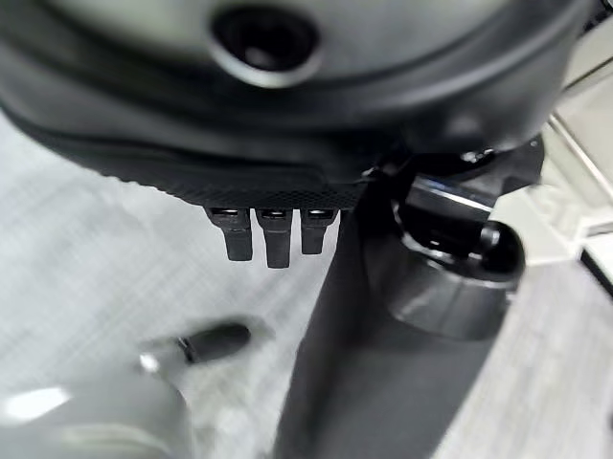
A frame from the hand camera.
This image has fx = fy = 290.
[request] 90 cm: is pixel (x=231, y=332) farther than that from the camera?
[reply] nope
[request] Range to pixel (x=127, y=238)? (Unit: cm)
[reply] 56.0 cm
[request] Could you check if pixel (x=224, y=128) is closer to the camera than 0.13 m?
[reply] yep
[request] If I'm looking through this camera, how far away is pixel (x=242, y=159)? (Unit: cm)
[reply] 6.1 cm
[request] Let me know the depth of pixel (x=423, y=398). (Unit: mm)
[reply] 65 mm
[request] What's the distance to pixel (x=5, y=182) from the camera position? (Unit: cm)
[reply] 51.5 cm
